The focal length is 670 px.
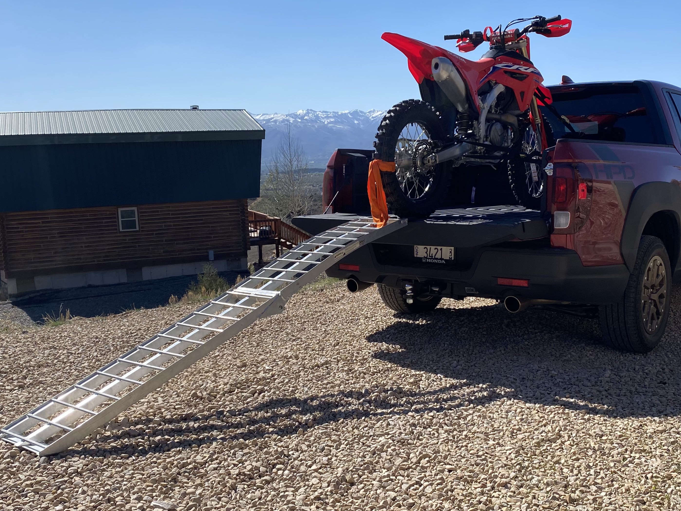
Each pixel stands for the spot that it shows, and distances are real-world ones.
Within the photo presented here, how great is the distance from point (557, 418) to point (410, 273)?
5.55 ft

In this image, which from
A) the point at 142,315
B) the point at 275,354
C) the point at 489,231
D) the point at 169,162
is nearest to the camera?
the point at 489,231

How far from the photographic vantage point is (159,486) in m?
3.08

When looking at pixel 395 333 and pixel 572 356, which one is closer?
pixel 572 356

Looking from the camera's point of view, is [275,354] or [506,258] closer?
[506,258]

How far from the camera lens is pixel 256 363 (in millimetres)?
5121

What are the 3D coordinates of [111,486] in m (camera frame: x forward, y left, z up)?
(3.10, 1.05, -1.06)

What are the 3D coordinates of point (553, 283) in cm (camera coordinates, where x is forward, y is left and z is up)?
(436, -140, -19)

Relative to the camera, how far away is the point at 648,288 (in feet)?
16.1

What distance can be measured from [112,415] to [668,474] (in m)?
2.80

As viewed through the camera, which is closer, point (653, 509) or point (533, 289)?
point (653, 509)

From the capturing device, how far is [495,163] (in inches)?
220

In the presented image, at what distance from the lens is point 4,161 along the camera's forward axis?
71.1 feet

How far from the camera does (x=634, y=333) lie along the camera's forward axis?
476 cm

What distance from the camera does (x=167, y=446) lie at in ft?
11.7

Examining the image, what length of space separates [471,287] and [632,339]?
1.24 metres

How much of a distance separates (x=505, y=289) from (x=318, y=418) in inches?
62.9

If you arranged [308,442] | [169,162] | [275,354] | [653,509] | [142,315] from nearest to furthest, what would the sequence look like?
[653,509] < [308,442] < [275,354] < [142,315] < [169,162]

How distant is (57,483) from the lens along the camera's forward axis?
3171 mm

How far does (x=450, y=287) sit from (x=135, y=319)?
13.4 feet

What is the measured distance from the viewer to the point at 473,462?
3153 mm

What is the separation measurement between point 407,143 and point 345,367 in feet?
5.69

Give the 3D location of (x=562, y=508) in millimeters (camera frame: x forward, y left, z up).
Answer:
(2695, -900, -1025)
